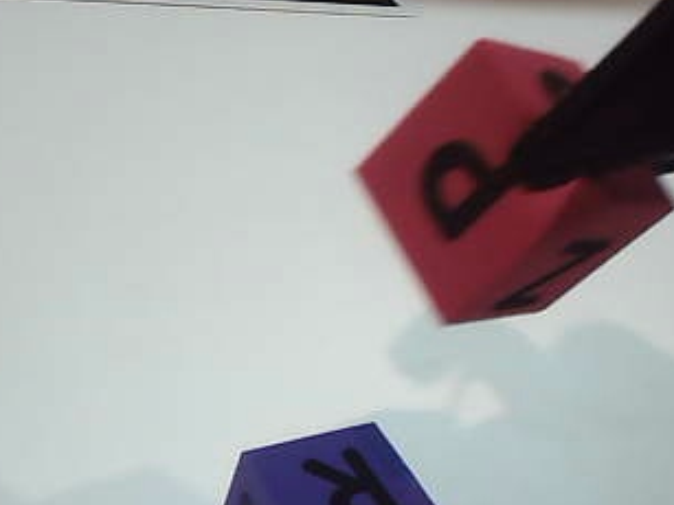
The z-distance from the camera to the red block at pixel (497, 198) is 25.0 centimeters.
Between pixel (528, 218) and pixel (167, 203), the one that comes first in depth is pixel (528, 218).
From where the picture was taken, pixel (110, 367) is about 39.4 centimeters away.
From where the picture was taken, pixel (73, 40) is about 60.9 centimeters away.
The image puts pixel (51, 481) at a depth of 34.1 centimeters.
The distance between the camera and pixel (345, 337) comes out to 45.0 centimeters.
